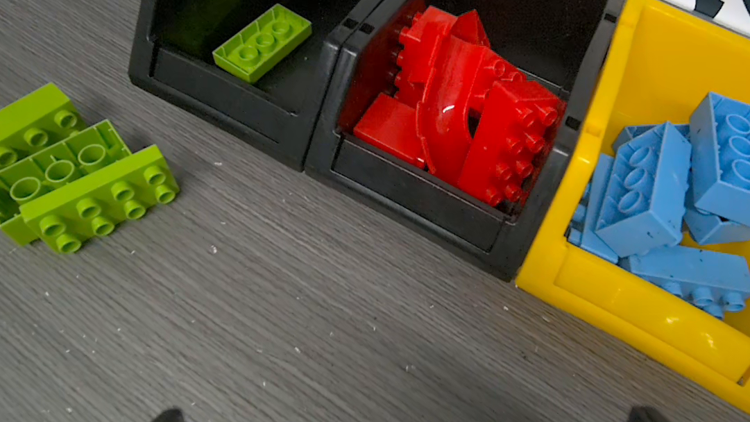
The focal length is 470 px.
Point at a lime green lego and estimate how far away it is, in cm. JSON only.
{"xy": [105, 199], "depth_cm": 23.5}
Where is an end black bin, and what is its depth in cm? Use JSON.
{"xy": [549, 11], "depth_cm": 30.5}
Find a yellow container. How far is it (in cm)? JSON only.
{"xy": [674, 57], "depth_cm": 28.4}
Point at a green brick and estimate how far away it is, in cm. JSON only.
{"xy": [40, 118], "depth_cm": 24.9}
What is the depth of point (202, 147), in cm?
28.6
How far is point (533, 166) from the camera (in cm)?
24.5
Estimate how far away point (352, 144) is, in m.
0.236
